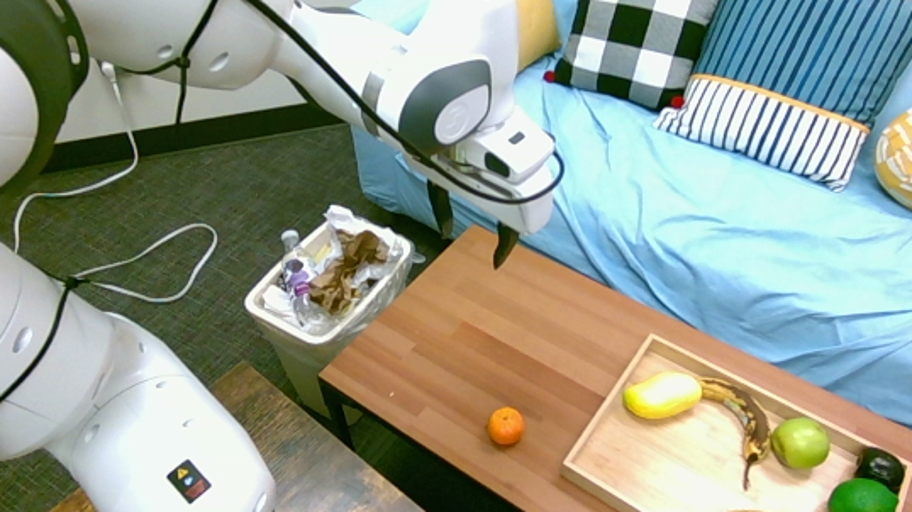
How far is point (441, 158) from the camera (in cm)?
63.2
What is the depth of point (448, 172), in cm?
80.0
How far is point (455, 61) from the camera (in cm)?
60.4
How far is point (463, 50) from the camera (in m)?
0.608
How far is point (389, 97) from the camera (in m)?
0.603
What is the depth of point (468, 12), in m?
0.607
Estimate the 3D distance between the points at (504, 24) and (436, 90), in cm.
10.0
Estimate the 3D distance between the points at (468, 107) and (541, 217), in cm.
18.7
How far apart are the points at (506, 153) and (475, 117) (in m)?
0.086
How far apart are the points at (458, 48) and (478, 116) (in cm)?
6.2
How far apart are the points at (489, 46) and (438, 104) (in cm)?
8.3
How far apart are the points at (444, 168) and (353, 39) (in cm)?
20.9
